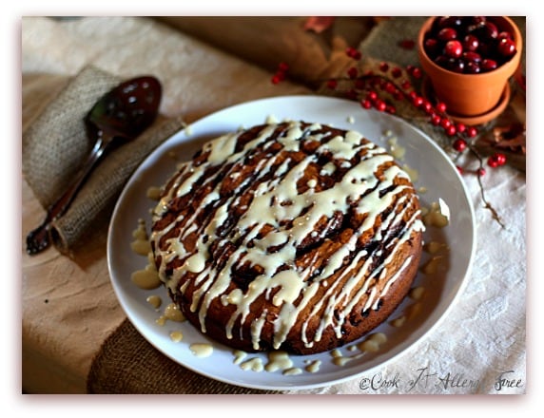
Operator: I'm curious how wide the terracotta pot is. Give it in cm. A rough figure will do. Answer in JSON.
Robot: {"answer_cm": 11}
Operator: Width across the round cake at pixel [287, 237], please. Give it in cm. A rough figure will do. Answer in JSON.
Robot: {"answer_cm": 23}
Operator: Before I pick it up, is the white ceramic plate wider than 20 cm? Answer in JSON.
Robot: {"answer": true}
